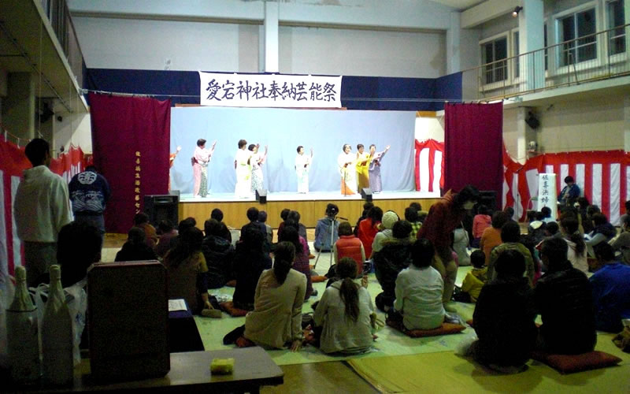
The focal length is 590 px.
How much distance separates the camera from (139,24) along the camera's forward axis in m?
14.3

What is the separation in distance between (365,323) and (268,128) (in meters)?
11.1

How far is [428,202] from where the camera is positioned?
476 inches

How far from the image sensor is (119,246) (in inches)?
355

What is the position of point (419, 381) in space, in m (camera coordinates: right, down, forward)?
(0.62, 1.10, 3.53)

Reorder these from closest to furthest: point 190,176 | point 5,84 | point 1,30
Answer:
point 1,30 → point 5,84 → point 190,176

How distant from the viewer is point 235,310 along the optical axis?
196 inches

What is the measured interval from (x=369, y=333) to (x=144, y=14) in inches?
473

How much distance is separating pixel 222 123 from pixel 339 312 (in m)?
11.1

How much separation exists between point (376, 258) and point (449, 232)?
70 centimetres

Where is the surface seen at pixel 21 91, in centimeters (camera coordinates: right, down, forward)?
(-450, -163, 913)

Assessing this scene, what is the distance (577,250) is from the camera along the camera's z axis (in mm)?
6059

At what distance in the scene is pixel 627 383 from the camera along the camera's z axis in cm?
343

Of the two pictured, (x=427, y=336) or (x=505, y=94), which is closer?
(x=427, y=336)

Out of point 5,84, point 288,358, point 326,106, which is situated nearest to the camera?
point 288,358

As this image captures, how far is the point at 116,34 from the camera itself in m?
14.2

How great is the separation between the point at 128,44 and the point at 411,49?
729 cm

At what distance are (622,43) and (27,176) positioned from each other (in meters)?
11.8

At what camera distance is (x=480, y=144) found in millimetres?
11680

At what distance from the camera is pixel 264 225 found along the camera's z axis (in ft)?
21.8

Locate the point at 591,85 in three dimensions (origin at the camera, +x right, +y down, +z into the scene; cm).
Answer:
(519, -209, 1118)

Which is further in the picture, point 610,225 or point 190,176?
point 190,176

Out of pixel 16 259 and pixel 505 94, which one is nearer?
pixel 16 259
